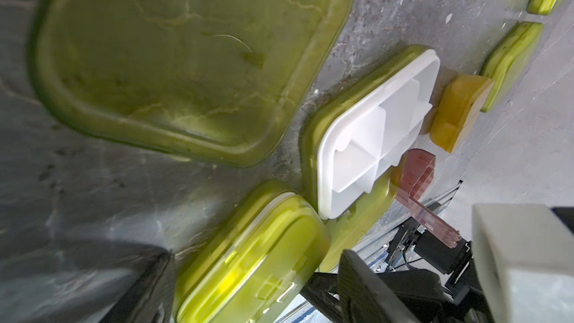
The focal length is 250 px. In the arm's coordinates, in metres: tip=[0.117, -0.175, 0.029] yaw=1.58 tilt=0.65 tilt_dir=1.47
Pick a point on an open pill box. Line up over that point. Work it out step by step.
Open pill box: pixel (380, 132)
Going straight down, the gripper lands at: (254, 266)
Gap right in the image ≈ 0.076 m
Gap up in the image ≈ 0.029 m
Image right, in the arm's axes = (cos(yaw), sin(yaw)) = (cos(1.58), sin(1.58)) = (-0.009, 1.000)
Image up, in the arm's axes = (-sin(yaw), cos(yaw)) = (-1.000, -0.009)
Move = gap right × image right + gap up × image up = 0.076 × (-0.009, 1.000) + 0.029 × (-1.000, -0.009) = (-0.030, 0.076) m
Target = tip + move = (0.117, -0.175) + (-0.030, 0.076) = (0.087, -0.099) m
Length of the move = √((-0.030)² + 0.076²) = 0.082 m
Lined up before moving (within 0.02 m)? 0.082 ≥ 0.02, so no
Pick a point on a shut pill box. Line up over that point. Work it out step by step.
Shut pill box: pixel (239, 285)
Going straight down, the gripper lands at: (254, 266)
Gap right in the image ≈ -0.007 m
Gap up in the image ≈ -0.005 m
Image right, in the arm's axes = (cos(yaw), sin(yaw)) = (cos(1.58), sin(1.58)) = (-0.009, 1.000)
Image up, in the arm's axes = (-sin(yaw), cos(yaw)) = (-1.000, -0.009)
Move = gap right × image right + gap up × image up = -0.007 × (-0.009, 1.000) + (-0.005) × (-1.000, -0.009) = (0.005, -0.007) m
Target = tip + move = (0.117, -0.175) + (0.005, -0.007) = (0.122, -0.182) m
Length of the move = √(0.005² + (-0.007)²) = 0.009 m
Lined up before moving (within 0.02 m)? 0.009 < 0.02, so yes
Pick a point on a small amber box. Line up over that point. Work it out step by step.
Small amber box: pixel (461, 110)
Going straight down, the gripper lands at: (254, 266)
Gap right in the image ≈ 0.216 m
Gap up in the image ≈ -0.002 m
Image right, in the arm's axes = (cos(yaw), sin(yaw)) = (cos(1.58), sin(1.58)) = (-0.009, 1.000)
Image up, in the arm's axes = (-sin(yaw), cos(yaw)) = (-1.000, -0.009)
Move = gap right × image right + gap up × image up = 0.216 × (-0.009, 1.000) + (-0.002) × (-1.000, -0.009) = (0.000, 0.216) m
Target = tip + move = (0.117, -0.175) + (0.000, 0.216) = (0.117, 0.041) m
Length of the move = √(0.000² + 0.216²) = 0.216 m
Lined up before moving (within 0.02 m)? 0.216 ≥ 0.02, so no
